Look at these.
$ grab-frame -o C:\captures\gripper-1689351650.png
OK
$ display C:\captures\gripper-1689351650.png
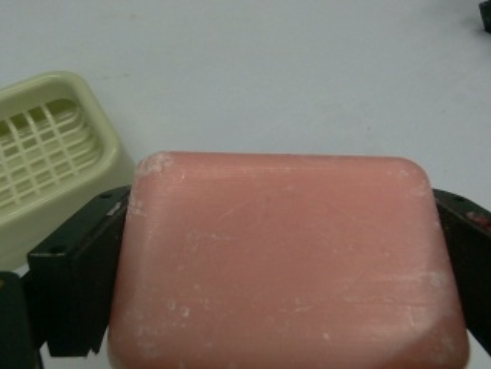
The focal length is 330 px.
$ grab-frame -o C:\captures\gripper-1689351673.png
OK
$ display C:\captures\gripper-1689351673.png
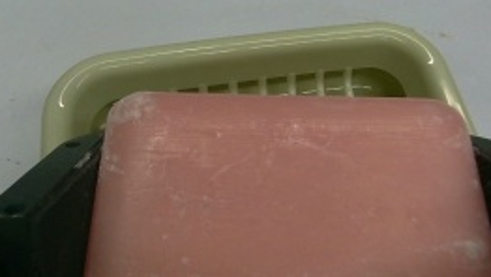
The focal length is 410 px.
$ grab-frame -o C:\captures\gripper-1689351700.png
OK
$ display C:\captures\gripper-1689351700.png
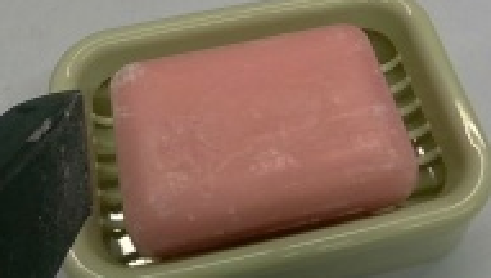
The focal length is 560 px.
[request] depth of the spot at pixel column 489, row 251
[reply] 17.6 cm
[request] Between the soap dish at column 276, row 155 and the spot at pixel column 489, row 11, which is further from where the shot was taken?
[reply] the spot at pixel column 489, row 11
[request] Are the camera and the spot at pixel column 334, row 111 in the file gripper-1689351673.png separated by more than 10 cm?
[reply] no
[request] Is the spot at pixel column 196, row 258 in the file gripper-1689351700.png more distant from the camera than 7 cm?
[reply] yes
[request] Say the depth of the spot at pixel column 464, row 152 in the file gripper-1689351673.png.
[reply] 7.3 cm
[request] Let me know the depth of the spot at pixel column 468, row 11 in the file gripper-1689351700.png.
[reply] 21.6 cm
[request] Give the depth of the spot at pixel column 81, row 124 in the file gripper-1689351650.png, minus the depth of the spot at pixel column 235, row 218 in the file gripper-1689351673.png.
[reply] 11.9 cm
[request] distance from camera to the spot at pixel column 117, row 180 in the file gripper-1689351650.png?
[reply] 16.1 cm
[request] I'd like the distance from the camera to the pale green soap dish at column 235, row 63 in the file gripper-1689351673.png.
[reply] 12.6 cm
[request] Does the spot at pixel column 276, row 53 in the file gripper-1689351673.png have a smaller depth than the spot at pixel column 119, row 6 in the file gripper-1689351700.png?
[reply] yes
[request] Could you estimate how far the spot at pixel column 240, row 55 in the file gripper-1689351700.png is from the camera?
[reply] 15.4 cm
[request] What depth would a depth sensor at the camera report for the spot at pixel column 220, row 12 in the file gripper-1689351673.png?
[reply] 17.0 cm
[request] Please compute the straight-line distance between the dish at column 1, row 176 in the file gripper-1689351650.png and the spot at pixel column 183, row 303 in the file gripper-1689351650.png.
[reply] 16.1 cm
